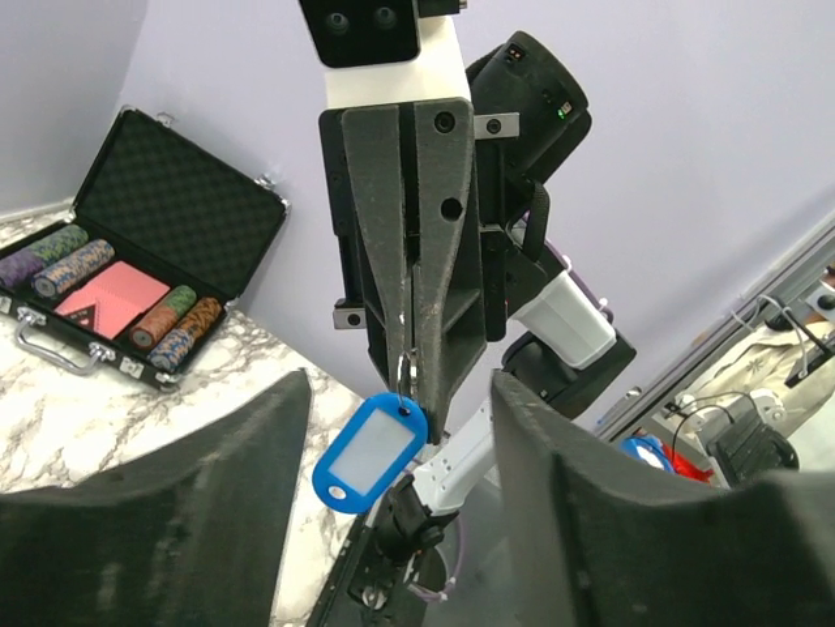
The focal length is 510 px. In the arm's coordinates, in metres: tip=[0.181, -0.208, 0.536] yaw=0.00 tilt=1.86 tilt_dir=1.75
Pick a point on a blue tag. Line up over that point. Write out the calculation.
Blue tag: at (386, 431)
Spot straight below the gripper: (387, 399)
Offset right in the image ≈ 0.004 m
Offset up in the image ≈ -0.005 m
Image right, in the arm's axes = (cos(yaw), sin(yaw)) = (cos(0.00), sin(0.00)) = (1.000, 0.000)
Image up, in the arm's axes = (-sin(yaw), cos(yaw)) = (0.000, 1.000)
Move = offset right × image right + offset up × image up = 0.004 × (1.000, 0.000) + (-0.005) × (0.000, 1.000) = (0.004, -0.005) m
Goal = tip + move = (0.181, -0.208) + (0.004, -0.005) = (0.185, -0.213) m
Length of the move = √(0.004² + (-0.005)²) = 0.006 m
Lined up already (within 0.02 m)? 0.006 < 0.02, so yes
